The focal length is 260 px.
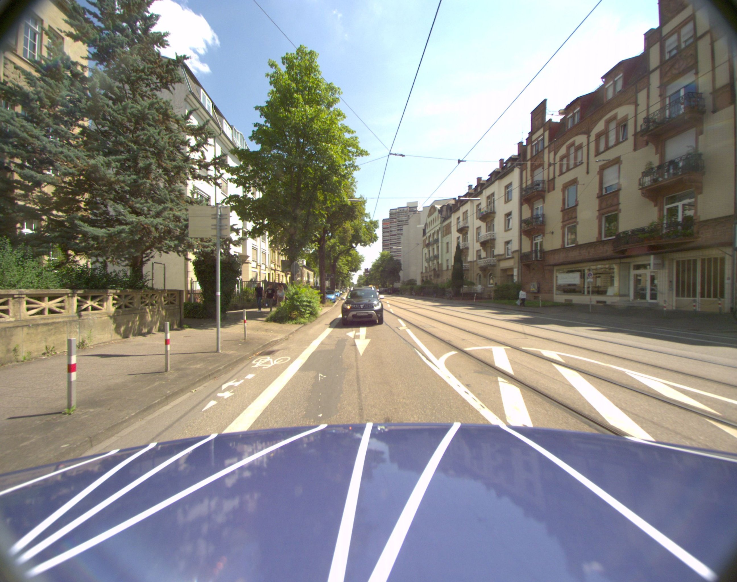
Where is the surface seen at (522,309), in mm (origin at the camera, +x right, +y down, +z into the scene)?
(11676, 1210, 19835)

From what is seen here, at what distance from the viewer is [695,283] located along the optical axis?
1488 centimetres

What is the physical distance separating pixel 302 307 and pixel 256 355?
19.4 feet

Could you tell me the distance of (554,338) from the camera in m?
8.09

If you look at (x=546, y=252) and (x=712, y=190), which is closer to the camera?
(x=712, y=190)

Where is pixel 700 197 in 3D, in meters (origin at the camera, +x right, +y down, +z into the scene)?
(18.50, -5.42, 14.49)

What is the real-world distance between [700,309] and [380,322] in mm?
18553

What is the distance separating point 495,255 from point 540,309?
56.0 feet

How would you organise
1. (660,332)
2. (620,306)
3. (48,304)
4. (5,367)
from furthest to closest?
1. (620,306)
2. (660,332)
3. (48,304)
4. (5,367)

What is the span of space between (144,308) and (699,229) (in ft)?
87.5

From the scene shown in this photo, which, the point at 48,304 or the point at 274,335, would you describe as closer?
the point at 48,304

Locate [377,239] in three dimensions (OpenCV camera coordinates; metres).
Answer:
(1.07, -7.96, 38.07)

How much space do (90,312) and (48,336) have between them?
1016 mm

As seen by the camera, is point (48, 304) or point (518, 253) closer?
point (48, 304)

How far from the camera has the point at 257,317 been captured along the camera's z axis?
14.4 metres

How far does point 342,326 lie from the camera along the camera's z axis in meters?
12.0

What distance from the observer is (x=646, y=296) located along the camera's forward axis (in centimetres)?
1762

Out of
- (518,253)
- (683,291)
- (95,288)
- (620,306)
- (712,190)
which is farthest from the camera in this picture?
(518,253)

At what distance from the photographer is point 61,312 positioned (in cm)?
574

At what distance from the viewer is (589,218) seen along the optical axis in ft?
69.4

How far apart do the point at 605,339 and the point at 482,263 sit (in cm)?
3037

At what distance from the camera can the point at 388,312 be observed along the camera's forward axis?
17268 mm

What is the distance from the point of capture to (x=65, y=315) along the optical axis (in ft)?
19.0
